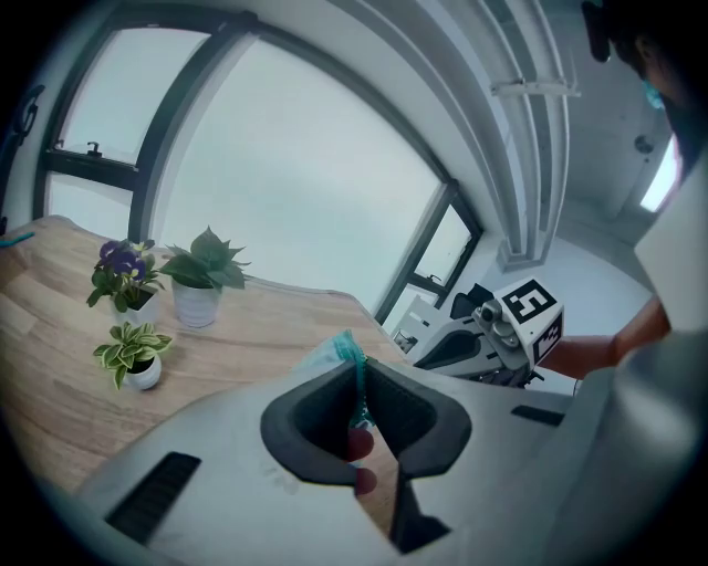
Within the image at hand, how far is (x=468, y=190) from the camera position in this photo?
1.141 m

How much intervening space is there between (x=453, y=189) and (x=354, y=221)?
0.888m

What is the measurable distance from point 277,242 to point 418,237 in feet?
3.408

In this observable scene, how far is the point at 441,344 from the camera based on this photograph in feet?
0.672

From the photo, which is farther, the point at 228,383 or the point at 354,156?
the point at 354,156

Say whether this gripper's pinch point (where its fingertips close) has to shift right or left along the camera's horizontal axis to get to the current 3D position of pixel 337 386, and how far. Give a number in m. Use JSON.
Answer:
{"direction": "left", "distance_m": 0.019}

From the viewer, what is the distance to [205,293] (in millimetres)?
217

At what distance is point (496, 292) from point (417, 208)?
1.189 m

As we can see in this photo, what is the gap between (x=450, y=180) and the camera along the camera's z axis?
44.56 inches

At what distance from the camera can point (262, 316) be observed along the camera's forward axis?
0.373m

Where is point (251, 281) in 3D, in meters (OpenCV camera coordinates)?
(-0.339, 0.003, 0.481)

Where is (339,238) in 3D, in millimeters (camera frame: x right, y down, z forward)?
(-115, -262, 1012)

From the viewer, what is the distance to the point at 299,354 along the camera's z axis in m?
0.328

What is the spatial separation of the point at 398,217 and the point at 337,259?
54.2 cm

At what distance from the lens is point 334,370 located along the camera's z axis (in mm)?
89

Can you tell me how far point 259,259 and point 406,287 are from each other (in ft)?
3.840

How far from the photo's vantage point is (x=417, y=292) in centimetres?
158.5

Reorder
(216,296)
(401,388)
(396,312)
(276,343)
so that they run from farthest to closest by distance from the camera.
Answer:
(396,312) > (276,343) > (216,296) > (401,388)

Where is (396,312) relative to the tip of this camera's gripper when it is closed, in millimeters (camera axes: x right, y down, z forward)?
(365, 254, 1445)

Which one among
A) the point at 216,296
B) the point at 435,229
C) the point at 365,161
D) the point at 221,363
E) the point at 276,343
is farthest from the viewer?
the point at 435,229

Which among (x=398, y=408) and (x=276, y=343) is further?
(x=276, y=343)

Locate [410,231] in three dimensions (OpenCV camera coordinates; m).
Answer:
(0.427, -0.391, 1.272)

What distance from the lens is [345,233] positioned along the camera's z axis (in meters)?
1.017

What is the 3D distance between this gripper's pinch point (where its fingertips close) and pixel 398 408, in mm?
42

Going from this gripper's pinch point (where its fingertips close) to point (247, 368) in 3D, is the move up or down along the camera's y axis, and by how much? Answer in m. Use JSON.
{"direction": "down", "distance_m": 0.099}

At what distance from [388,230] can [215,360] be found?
3.843 ft

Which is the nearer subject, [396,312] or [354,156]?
[354,156]
